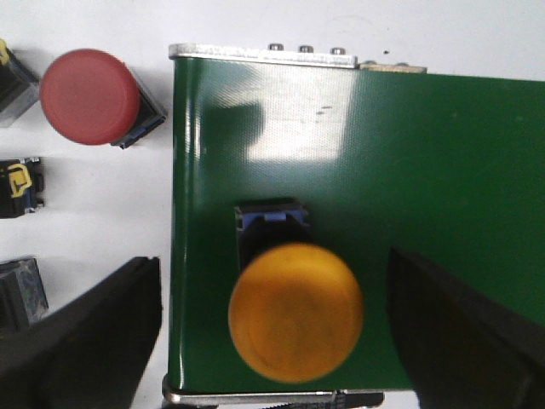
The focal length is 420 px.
Prompt: is the yellow button at <295, 307> thinner than 0.02m across
True or false?
Response: false

Prompt: Of the yellow button at <295, 307> and the red button at <89, 94>, which one is farther from the camera? Tell me briefly.
Response: Looks like the red button.

